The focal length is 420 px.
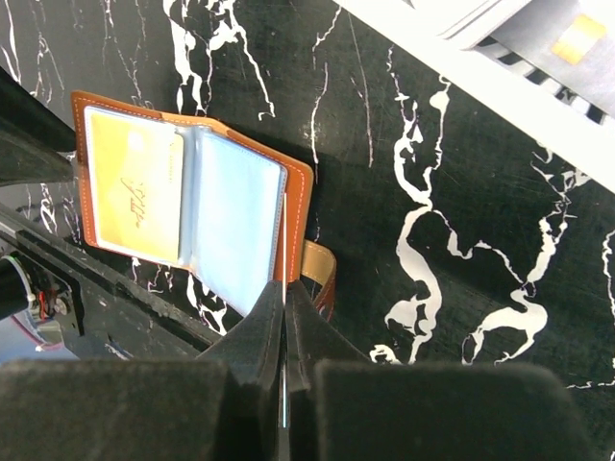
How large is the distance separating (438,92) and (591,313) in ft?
0.32

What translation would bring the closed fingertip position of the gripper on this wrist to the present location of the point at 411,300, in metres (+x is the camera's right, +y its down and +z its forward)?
(0.056, 0.012, 0.046)

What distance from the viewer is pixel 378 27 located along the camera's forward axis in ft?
0.40

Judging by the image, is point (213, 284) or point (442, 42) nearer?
point (442, 42)

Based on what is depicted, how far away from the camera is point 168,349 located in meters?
0.34

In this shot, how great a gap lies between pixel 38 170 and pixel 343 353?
215 mm

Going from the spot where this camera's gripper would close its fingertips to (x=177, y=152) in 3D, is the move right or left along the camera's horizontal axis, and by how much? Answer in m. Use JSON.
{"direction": "left", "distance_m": 0.061}

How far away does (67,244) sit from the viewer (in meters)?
0.38

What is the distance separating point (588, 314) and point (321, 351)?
0.406ft

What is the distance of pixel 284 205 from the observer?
7.50 inches

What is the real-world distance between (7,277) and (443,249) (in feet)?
1.47

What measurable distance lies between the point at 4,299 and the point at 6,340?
262 mm

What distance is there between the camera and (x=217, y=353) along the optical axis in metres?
0.08

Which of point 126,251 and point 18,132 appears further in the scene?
point 126,251

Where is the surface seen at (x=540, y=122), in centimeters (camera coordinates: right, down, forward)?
(5.9, -2.7, 10.8)

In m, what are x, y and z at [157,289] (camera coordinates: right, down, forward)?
(-0.117, 0.046, 0.318)

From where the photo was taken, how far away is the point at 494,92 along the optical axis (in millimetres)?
111

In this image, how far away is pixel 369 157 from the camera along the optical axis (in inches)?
7.21

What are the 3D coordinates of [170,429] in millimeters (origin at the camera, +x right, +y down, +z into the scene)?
(-10, 15, 30)

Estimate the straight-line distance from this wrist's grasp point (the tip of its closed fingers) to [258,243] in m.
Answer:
0.05

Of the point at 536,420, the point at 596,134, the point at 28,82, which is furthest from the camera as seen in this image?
the point at 28,82

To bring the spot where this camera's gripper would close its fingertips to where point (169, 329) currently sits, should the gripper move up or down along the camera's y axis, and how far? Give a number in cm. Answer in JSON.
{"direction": "down", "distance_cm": 6.1}

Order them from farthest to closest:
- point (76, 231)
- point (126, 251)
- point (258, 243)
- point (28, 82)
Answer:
point (76, 231), point (28, 82), point (126, 251), point (258, 243)

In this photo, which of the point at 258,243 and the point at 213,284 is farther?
the point at 213,284

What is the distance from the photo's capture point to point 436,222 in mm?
176

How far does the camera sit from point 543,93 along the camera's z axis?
0.361 ft

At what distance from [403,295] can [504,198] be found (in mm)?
64
